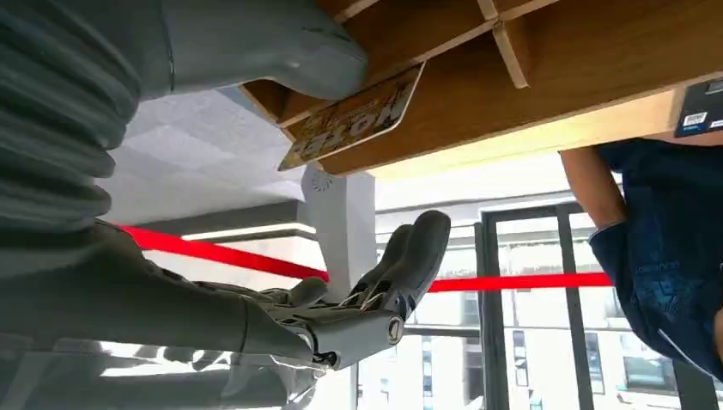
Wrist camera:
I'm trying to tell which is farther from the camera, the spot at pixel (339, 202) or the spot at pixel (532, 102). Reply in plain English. Checking the spot at pixel (339, 202) against the spot at pixel (532, 102), the farther from the camera turns out to be the spot at pixel (339, 202).
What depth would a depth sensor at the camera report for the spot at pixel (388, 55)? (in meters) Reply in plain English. Relative to the camera, the spot at pixel (388, 55) sits at a depth of 0.135 meters.
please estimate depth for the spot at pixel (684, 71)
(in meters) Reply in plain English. From the viewpoint of this photo, the spot at pixel (684, 71) is 0.104 meters away.
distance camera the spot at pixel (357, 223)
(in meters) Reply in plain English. By my estimate, the spot at pixel (357, 223) is 1.212 meters from the camera.
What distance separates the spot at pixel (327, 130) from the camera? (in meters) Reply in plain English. The image puts the spot at pixel (327, 130) at a depth of 0.139 meters.
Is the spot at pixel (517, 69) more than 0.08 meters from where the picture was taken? yep
